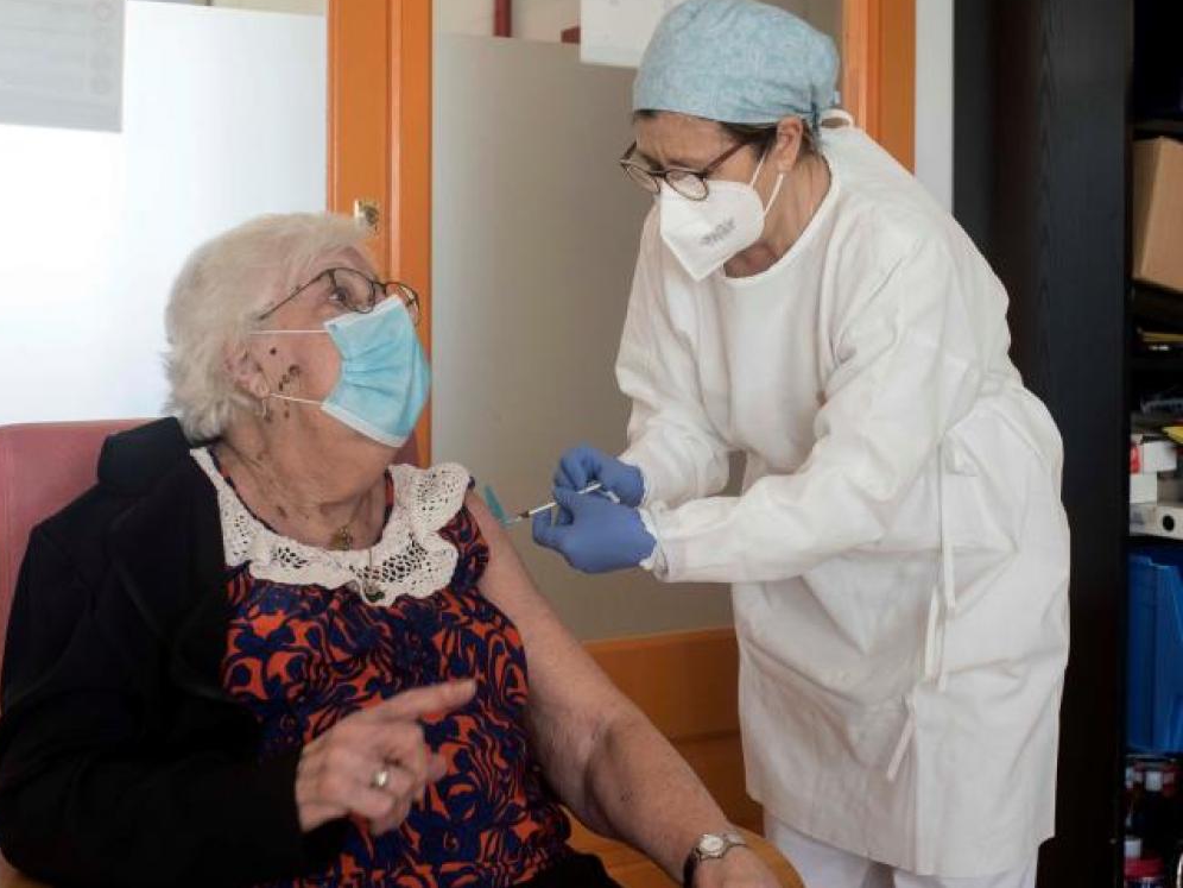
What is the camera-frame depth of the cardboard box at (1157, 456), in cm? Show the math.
Opposite edges: (1129, 453), (1179, 453)
Physical span across the view ≈ 8.4 cm
Span in pixels = 1179 - 1129 = 50 px
Focal length ≈ 1640 px
Distance from the camera = focal length · physical span / span in pixels = 1640 · 8.4 / 50 = 275.5 cm
